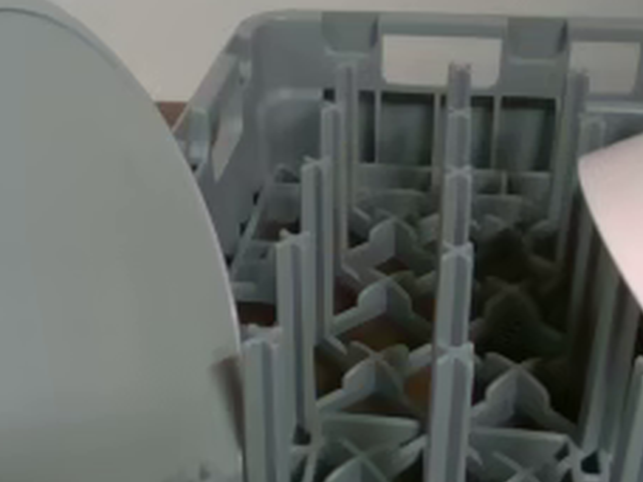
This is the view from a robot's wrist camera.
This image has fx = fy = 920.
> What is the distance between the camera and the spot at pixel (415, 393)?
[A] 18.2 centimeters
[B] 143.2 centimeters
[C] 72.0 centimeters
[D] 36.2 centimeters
[D] 36.2 centimeters
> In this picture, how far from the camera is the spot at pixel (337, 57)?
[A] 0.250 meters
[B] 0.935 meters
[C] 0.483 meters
[C] 0.483 meters
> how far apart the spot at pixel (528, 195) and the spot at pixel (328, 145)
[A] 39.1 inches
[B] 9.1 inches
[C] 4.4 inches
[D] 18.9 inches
[C] 4.4 inches
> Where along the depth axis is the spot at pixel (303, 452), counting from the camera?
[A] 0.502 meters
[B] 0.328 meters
[B] 0.328 meters
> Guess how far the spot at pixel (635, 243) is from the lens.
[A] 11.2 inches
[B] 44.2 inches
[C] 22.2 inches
[A] 11.2 inches
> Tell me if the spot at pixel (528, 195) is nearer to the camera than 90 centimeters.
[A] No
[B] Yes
[B] Yes
